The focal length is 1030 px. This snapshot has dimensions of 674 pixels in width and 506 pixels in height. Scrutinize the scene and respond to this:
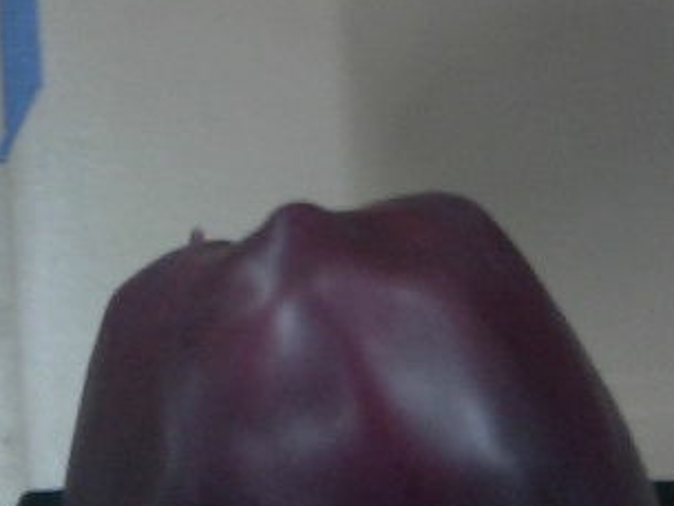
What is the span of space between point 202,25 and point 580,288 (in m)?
0.108

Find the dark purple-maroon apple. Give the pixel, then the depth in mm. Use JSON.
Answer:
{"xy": [365, 449], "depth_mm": 160}

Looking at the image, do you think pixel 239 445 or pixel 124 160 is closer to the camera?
pixel 239 445

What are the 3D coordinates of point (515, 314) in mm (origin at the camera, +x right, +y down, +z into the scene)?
(32, 11, 191)

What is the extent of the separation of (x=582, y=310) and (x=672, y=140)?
4.5 centimetres

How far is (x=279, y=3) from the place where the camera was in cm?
23.2

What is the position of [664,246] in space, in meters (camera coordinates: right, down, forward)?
(0.076, -0.002, 0.246)

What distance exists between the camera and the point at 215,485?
15.9cm

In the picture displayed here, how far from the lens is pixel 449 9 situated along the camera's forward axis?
232 mm

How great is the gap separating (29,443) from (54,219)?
0.057 meters

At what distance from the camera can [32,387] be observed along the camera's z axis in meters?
0.254

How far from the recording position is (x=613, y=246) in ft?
0.807

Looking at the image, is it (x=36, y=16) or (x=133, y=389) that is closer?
(x=133, y=389)

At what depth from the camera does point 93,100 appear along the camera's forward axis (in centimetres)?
23.7

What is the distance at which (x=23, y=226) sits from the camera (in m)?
0.244

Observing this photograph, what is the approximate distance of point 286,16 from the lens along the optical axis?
9.16 inches

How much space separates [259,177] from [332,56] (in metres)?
0.033
